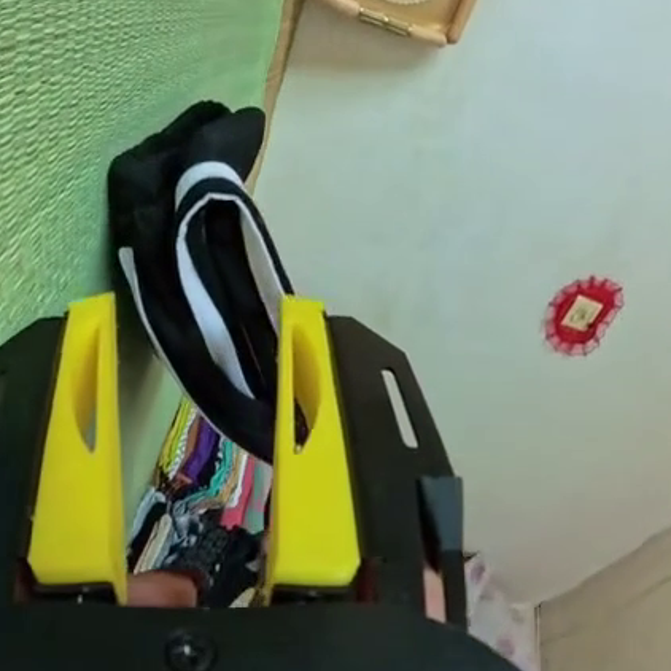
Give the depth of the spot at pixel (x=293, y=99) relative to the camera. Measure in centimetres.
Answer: 92.1
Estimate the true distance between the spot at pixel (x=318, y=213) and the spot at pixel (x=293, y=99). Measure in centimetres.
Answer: 29.3
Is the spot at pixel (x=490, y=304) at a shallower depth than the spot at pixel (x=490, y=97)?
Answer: No
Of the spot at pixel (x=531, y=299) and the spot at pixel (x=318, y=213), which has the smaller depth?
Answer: spot at pixel (x=318, y=213)
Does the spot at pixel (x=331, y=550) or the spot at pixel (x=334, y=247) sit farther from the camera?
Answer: spot at pixel (x=334, y=247)
